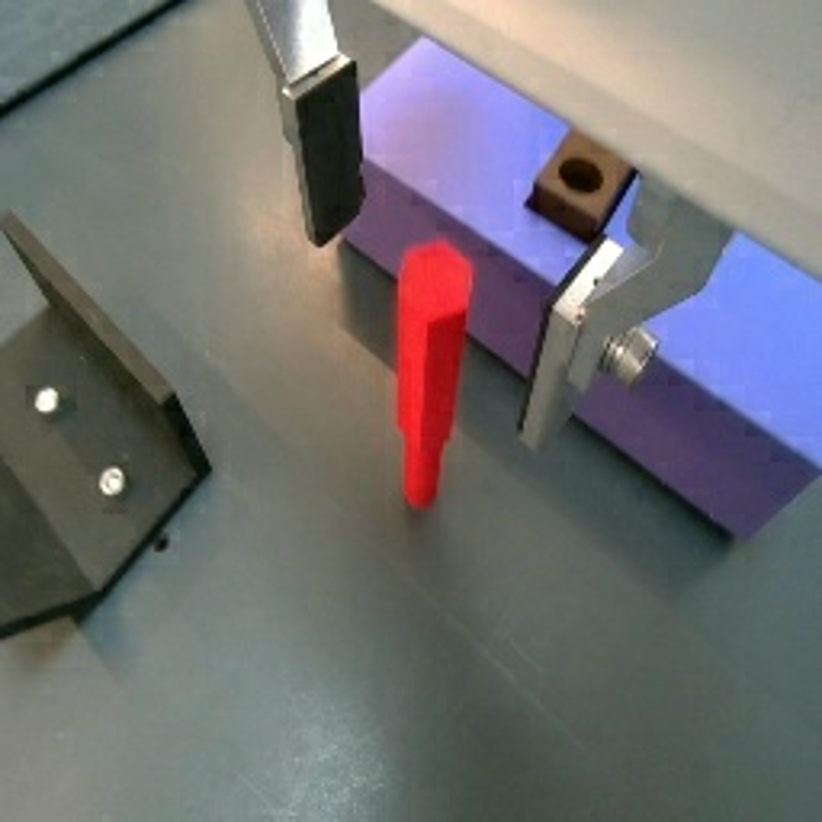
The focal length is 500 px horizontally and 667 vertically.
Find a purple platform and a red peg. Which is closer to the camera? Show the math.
Purple platform: pixel (730, 412), depth: about 17.8 cm
Red peg: pixel (435, 284), depth: about 13.8 cm
Compare the depths: 13.8 < 17.8
Closer to the camera: red peg
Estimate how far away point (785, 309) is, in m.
0.195
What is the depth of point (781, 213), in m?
0.059
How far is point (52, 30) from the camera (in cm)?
34.4
